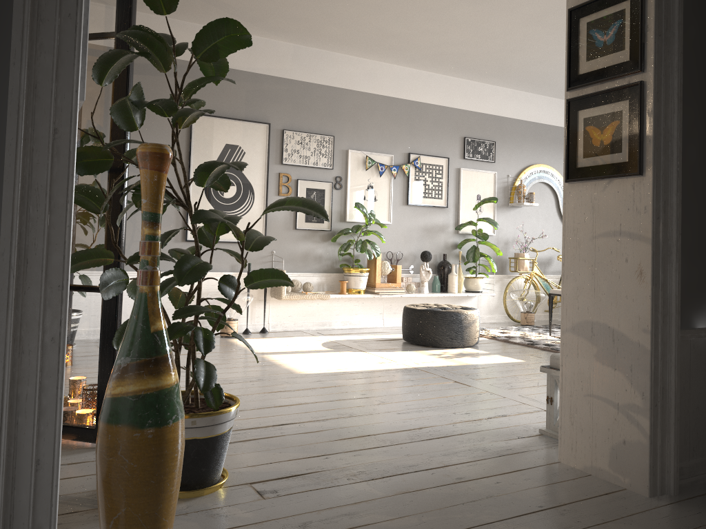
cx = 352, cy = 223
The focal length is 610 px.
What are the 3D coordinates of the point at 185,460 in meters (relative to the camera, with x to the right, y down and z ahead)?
(-0.57, 0.81, 2.07)

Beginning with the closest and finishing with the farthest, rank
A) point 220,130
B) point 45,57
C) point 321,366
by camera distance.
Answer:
point 45,57
point 321,366
point 220,130

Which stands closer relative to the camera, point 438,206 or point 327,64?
point 327,64

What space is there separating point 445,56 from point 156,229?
18.5 ft

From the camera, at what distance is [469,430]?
9.76ft

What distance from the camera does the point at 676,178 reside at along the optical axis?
2.28m

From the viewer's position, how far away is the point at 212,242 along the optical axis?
2435mm

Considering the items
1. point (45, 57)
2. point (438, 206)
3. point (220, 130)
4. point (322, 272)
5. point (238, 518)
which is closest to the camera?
point (45, 57)

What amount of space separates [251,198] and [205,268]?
13.5 feet

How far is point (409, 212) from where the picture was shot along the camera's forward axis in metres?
7.09

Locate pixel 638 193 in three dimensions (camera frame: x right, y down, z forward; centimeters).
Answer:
(108, -11, 231)

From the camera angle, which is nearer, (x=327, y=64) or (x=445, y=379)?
(x=445, y=379)

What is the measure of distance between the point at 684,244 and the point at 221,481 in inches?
78.0

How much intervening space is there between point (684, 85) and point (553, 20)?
3393mm

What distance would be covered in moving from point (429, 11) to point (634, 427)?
4132 mm

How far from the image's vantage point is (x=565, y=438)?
8.36 ft

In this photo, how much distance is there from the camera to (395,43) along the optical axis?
628 centimetres

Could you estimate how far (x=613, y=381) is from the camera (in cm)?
236

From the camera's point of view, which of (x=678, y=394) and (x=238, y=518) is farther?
(x=678, y=394)

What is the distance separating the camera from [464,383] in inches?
159

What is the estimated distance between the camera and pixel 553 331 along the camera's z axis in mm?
6726

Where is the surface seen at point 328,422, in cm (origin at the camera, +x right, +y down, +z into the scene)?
(-12, 100, 304)

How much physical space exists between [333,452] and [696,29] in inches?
90.9
